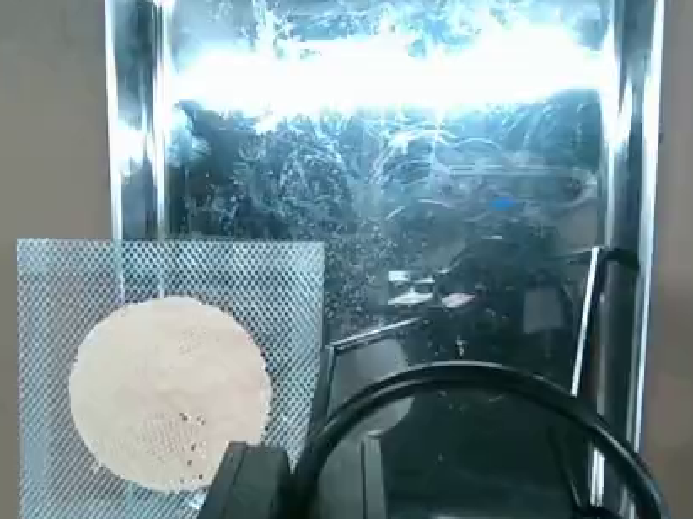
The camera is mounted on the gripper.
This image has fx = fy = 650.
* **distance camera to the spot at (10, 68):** 29.6 cm
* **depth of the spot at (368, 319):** 26.5 cm
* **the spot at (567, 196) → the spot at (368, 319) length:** 9.0 cm
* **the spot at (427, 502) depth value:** 26.7 cm
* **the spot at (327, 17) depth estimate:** 25.6 cm
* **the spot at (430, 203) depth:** 25.4 cm
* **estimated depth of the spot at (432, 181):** 25.3 cm
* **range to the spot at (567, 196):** 24.1 cm
